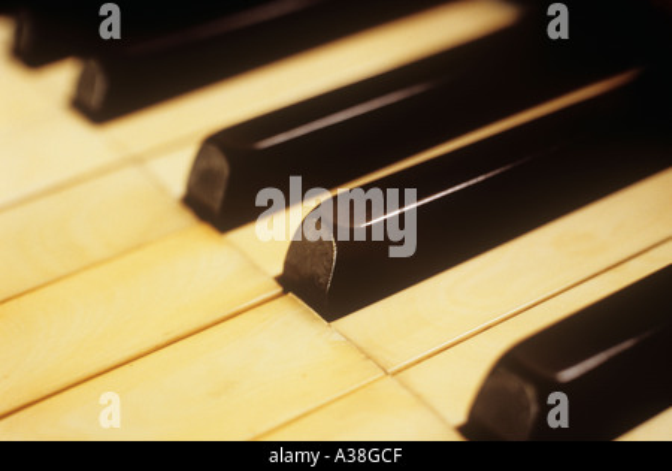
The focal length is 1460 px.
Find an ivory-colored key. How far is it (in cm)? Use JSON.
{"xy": [369, 419], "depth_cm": 21.3}
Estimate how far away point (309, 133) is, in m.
0.266
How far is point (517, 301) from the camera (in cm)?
23.3
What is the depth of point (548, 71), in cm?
28.0
